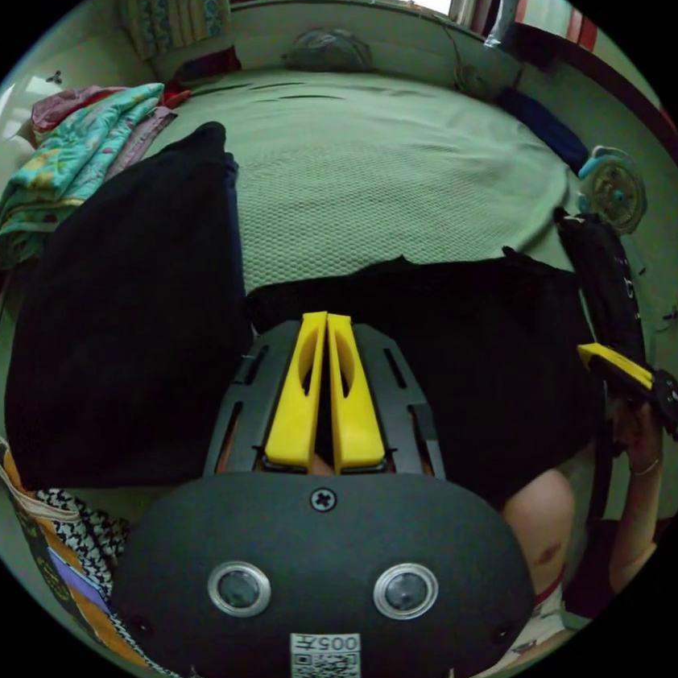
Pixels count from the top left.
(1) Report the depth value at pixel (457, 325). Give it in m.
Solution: 0.372
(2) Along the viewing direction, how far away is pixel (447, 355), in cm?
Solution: 35.8
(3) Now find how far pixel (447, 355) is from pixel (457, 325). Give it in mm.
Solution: 60
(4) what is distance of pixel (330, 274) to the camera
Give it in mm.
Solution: 361
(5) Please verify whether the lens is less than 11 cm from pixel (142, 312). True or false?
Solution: false
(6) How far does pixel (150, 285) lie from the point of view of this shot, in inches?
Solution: 8.9
